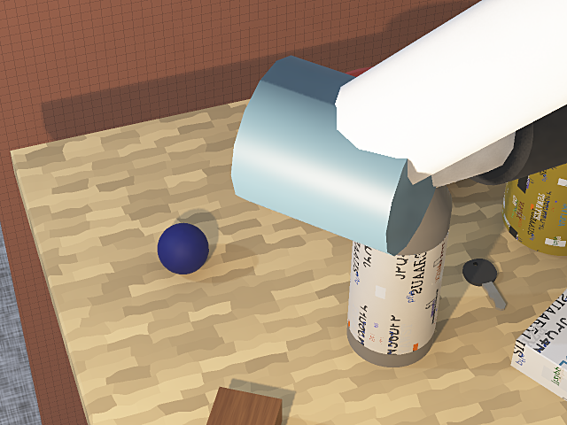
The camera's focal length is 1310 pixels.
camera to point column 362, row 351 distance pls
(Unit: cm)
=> about 95.6 cm
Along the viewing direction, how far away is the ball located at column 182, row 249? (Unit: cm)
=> about 99.0 cm
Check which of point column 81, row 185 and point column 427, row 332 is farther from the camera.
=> point column 81, row 185
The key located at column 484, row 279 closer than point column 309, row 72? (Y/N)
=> N
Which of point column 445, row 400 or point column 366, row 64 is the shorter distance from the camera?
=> point column 445, row 400
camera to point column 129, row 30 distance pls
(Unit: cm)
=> about 135.2 cm
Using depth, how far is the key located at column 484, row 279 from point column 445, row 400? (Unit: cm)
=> about 12.0 cm
